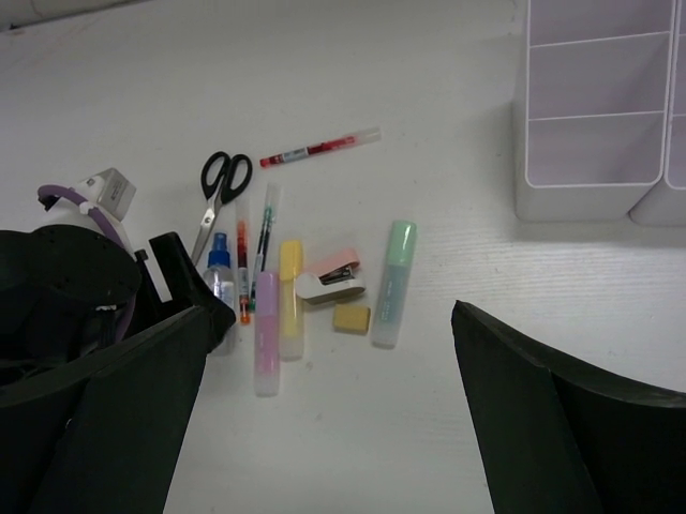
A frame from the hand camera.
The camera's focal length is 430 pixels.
Query: how far between the organizer box located at (584,197) and the surface at (93,343)
[centimeters] Answer in JSON.
Result: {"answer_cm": 35.7}
Query: From the camera, how far is the surface at (614,451)? [centimeters] Answer in JSON.
Result: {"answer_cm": 6.0}
Query: Is the camera more than 80 cm away from the organizer box located at (584,197)? Answer in JSON.
Result: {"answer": false}
Query: Camera distance of the surface at (78,451)? [centimeters] Answer in JSON.
Result: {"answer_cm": 7.7}
Query: Report the depth value at the surface at (288,112). [centimeters] Answer in JSON.
Result: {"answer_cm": 50.4}
Query: The surface at (93,343) is how far from the camera? [centimeters] Answer in JSON.
Result: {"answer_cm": 22.9}
Query: Camera distance of the surface at (71,174)? [centimeters] Answer in JSON.
Result: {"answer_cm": 56.4}
